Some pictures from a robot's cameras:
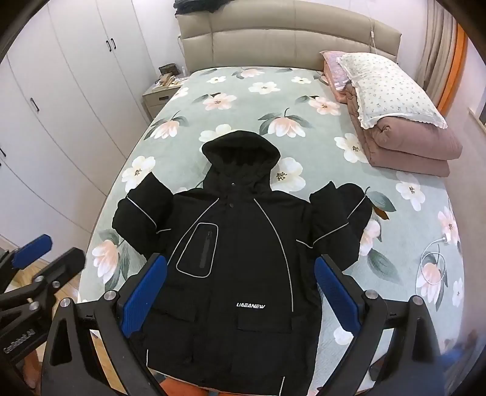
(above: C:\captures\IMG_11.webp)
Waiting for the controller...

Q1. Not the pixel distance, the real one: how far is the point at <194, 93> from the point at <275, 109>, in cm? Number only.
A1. 61.3

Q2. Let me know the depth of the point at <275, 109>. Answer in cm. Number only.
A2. 94.1

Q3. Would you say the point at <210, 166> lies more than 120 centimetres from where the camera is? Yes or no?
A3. no

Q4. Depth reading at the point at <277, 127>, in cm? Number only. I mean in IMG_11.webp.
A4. 84.8

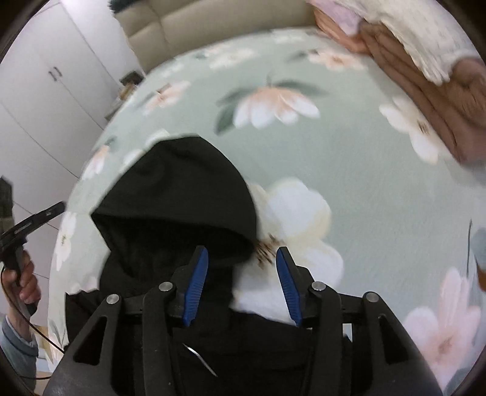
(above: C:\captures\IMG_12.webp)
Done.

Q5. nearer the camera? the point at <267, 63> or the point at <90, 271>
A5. point at <90, 271>

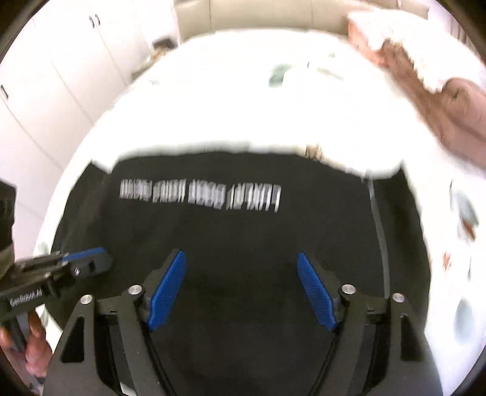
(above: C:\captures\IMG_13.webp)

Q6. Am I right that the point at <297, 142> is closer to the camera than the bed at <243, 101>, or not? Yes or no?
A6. yes

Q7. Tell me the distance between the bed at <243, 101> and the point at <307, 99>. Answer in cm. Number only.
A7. 13.7

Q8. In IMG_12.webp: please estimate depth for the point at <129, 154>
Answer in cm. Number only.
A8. 40.0

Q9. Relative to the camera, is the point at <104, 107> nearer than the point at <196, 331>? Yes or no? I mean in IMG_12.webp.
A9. no

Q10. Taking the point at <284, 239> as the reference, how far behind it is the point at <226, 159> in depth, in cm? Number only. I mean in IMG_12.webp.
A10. 3.5

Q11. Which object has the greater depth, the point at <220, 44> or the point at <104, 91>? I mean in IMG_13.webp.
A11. point at <104, 91>

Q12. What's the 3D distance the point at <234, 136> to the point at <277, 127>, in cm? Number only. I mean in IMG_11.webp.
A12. 29.4

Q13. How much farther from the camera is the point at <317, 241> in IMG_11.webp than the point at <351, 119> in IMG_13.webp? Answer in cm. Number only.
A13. 16.0

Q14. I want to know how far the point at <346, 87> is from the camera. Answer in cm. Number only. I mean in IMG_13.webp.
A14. 35.0

